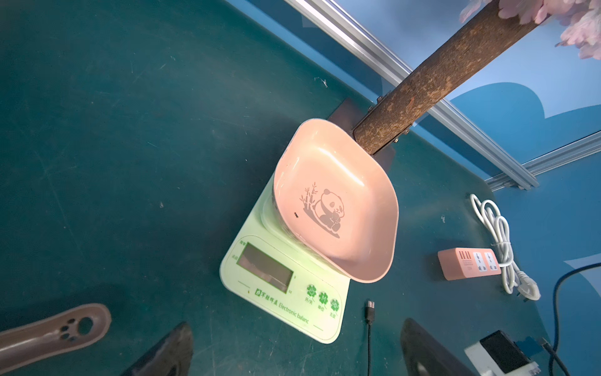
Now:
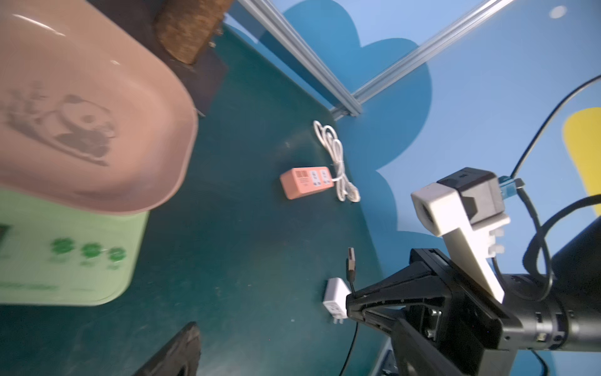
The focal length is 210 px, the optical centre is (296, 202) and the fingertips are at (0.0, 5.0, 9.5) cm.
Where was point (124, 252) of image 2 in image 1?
[338, 304]
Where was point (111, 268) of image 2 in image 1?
[331, 316]
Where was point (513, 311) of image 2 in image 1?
out of view
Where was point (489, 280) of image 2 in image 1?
out of view
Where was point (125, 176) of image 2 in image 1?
[348, 246]
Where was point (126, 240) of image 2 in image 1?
[339, 295]
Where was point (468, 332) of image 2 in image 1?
out of view
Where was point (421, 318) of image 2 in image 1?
out of view
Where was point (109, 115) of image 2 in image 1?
[341, 201]
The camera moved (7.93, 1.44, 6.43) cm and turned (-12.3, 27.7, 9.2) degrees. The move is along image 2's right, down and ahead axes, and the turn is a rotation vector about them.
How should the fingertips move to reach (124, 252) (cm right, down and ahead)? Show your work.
Match in image 1: (338, 304)
Lens distortion: small
With the camera's turn undone = (338, 304) rotated by (12.3, -27.7, -9.2) degrees = (247, 253)
Shift in x = 247 - 124 = 123 px
Pixels from centre = 247 - 296 = -49 px
Depth = (focal length * move right - pixels from centre * move ahead) / shift = (210 * 7.93 - (-49) * 6.43) / 123 = (1665.3 - (-315.07)) / 123 = 1980.37 / 123 = 16.1 cm
Right of the camera ~ -13.2 cm
Down from the camera ~ 3.5 cm
From the fingertips = (right, down, depth) - fingertips = (-13.2, 3.5, 16.1) - (0.0, 5.0, 9.5) = (-13.2, -1.5, 6.6) cm
Between the fingers? no
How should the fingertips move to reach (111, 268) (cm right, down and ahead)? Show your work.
Match in image 1: (331, 316)
Lens distortion: small
With the camera's turn undone = (331, 316) rotated by (12.3, -27.7, -9.2) degrees = (242, 266)
Shift in x = 242 - 111 = 131 px
Pixels from centre = 242 - 296 = -54 px
Depth = (focal length * move right - pixels from centre * move ahead) / shift = (210 * 7.93 - (-54) * 6.43) / 131 = (1665.3 - (-347.22)) / 131 = 2012.52 / 131 = 15.4 cm
Right of the camera ~ -13.6 cm
Down from the camera ~ 4.5 cm
From the fingertips = (right, down, depth) - fingertips = (-13.6, 4.5, 15.4) - (0.0, 5.0, 9.5) = (-13.6, -0.5, 5.9) cm
Between the fingers? no
